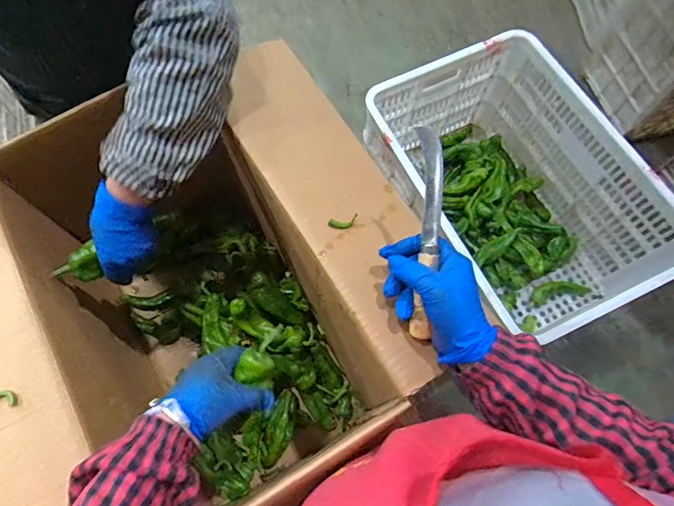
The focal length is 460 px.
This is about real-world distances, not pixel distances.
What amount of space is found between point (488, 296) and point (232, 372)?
54.3 cm

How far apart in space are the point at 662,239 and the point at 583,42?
1002 mm

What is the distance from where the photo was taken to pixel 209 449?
711mm

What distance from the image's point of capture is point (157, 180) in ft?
1.66

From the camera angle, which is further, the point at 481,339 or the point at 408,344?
the point at 408,344

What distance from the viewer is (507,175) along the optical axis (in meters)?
1.21

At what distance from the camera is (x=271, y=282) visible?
2.489ft

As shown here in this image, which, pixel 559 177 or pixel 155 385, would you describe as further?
pixel 559 177

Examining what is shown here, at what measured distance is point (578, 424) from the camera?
0.41 metres

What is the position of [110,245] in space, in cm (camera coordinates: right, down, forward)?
(-28.3, -1.0, 55.5)

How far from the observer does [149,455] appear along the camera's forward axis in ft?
1.22

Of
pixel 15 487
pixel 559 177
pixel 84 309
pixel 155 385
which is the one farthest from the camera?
pixel 559 177

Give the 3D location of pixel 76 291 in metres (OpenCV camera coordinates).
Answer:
(-0.377, 0.056, 0.641)

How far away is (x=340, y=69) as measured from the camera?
5.571ft

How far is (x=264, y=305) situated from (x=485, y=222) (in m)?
0.65

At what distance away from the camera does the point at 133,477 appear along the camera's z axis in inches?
14.14

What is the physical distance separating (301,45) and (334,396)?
4.557 feet

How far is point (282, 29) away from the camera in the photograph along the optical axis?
1.73 meters

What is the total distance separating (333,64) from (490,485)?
1.61 m

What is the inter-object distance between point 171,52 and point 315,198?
0.21m

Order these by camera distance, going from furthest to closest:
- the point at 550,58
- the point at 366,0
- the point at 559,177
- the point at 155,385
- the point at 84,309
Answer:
the point at 366,0 → the point at 559,177 → the point at 550,58 → the point at 155,385 → the point at 84,309

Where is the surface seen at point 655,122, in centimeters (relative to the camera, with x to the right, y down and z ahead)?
(108.7, -44.8, 169.8)

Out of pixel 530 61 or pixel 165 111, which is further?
pixel 530 61
